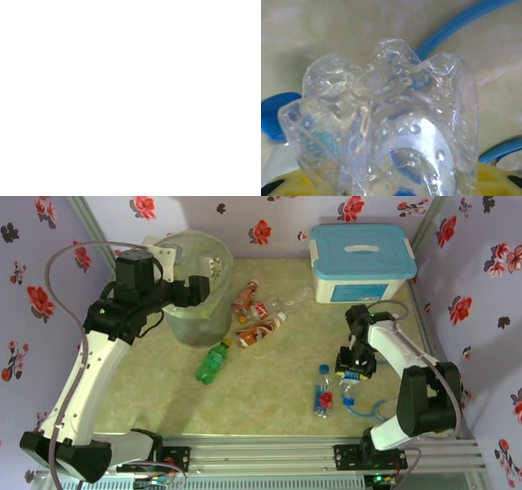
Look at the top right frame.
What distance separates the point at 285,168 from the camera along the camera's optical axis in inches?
7.14

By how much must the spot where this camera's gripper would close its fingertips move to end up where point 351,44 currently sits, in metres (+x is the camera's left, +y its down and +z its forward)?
(0.032, -0.076, 0.022)

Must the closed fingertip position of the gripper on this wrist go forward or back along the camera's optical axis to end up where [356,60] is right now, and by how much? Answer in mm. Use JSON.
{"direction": "forward", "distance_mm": 27}

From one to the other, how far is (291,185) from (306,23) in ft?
0.33

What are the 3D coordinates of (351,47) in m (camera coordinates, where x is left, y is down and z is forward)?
(0.030, -0.037, 0.116)

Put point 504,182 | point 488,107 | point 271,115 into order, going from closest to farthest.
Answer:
point 504,182 < point 271,115 < point 488,107

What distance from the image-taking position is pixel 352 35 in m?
0.11

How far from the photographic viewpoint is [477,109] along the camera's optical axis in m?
0.14

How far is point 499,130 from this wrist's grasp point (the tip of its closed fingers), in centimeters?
11.9

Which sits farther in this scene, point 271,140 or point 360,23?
point 271,140

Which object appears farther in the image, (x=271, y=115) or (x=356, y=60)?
(x=356, y=60)

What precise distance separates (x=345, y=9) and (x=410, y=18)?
43mm

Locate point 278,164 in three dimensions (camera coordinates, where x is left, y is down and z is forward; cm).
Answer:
(13.0, 7.6, 17.9)

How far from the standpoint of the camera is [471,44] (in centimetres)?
11.4

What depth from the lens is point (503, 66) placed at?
12.2cm

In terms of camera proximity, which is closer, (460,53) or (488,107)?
(460,53)

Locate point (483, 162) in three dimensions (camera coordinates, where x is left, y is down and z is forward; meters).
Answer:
(-0.097, 0.069, 0.169)

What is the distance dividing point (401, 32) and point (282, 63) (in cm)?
9.4

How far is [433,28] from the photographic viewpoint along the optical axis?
4.30 inches

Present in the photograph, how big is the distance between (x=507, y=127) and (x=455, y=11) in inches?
4.74

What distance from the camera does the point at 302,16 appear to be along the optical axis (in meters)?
0.11

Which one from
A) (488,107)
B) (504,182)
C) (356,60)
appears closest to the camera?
(504,182)

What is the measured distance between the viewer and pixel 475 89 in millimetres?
131

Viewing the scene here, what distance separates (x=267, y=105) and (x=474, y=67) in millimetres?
147

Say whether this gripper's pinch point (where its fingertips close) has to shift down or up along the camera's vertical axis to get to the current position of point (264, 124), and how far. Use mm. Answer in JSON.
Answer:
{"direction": "up", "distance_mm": 20}

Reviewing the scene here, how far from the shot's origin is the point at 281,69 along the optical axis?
0.407 ft
